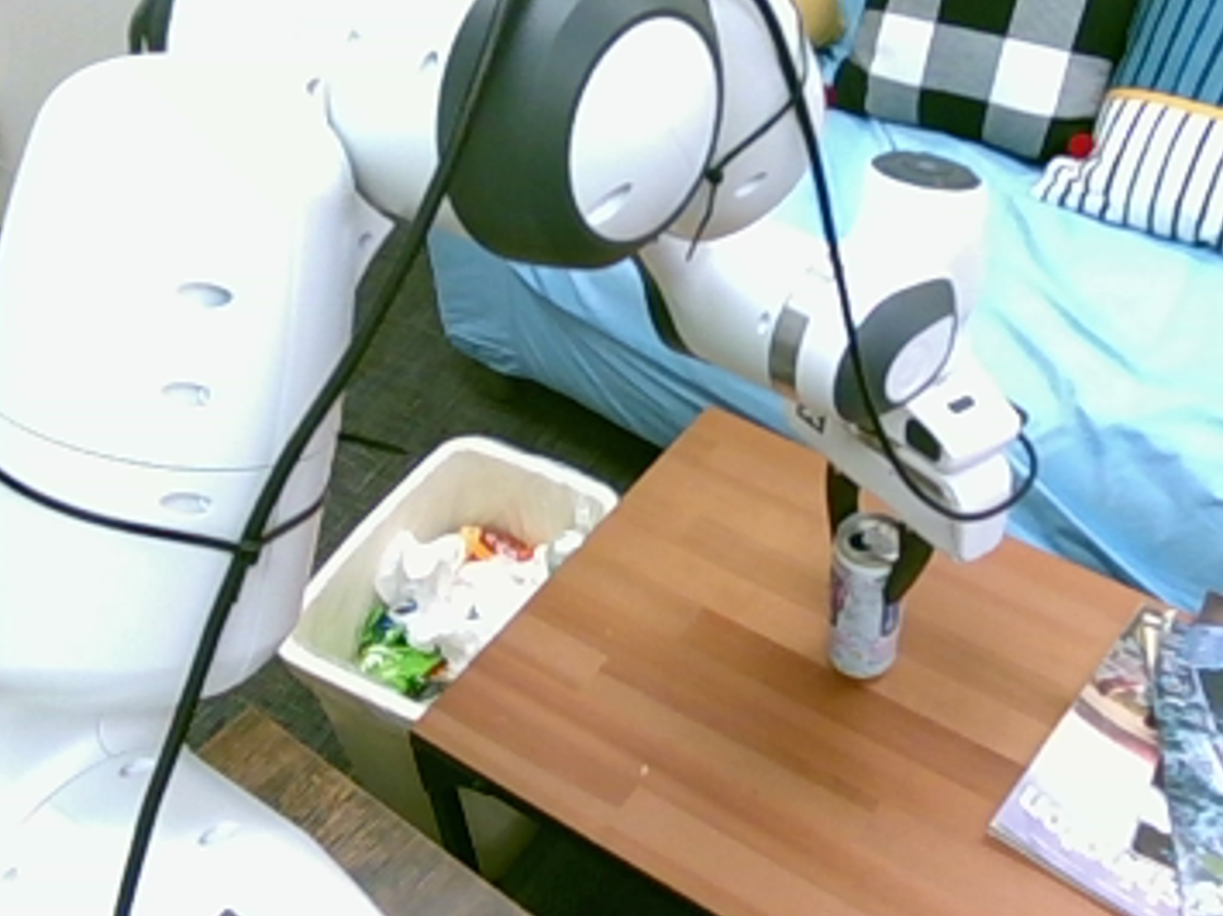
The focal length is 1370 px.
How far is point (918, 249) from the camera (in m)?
0.797
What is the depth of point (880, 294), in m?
0.775
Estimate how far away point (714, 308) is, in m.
0.817
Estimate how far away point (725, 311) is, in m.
0.813
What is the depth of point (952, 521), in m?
0.911
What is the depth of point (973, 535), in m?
0.903
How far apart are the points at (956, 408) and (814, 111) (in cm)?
33.8
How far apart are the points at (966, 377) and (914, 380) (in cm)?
10.5
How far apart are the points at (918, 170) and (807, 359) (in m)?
0.134
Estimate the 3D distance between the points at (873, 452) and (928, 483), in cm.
5.4
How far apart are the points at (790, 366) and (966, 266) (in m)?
0.133
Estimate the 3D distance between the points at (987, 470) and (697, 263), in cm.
23.8
